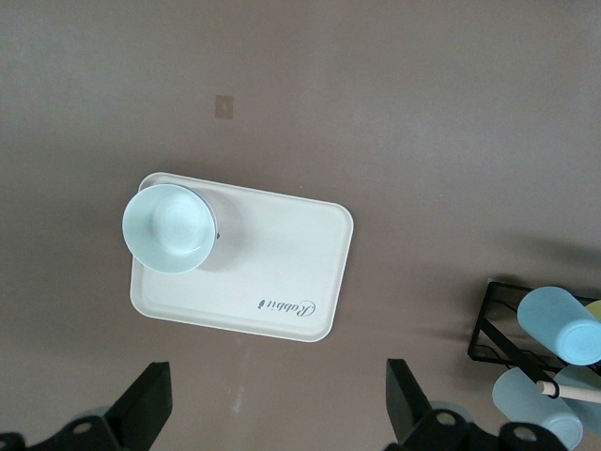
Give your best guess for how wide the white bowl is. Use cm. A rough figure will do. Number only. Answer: 12
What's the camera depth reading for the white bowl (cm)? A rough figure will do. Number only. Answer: 51
